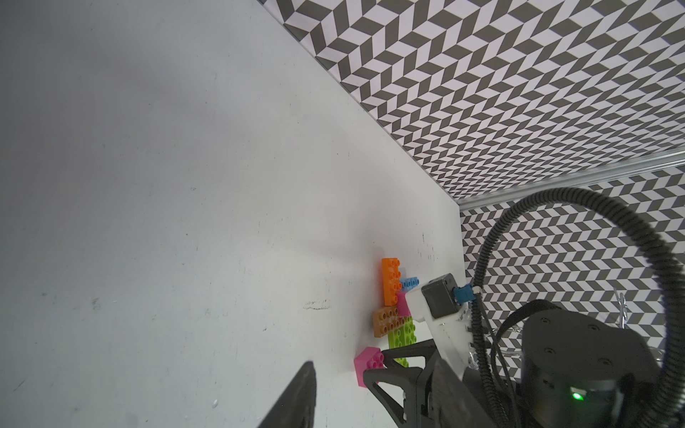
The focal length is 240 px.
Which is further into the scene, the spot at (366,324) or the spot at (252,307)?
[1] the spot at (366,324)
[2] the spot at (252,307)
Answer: [1] the spot at (366,324)
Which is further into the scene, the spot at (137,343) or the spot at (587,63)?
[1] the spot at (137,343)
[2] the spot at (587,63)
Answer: [2] the spot at (587,63)
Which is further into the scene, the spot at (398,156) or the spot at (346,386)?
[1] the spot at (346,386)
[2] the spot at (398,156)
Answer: [2] the spot at (398,156)
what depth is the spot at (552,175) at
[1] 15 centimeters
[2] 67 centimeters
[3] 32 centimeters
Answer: [2] 67 centimeters
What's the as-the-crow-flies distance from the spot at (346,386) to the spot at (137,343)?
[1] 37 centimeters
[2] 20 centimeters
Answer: [2] 20 centimeters
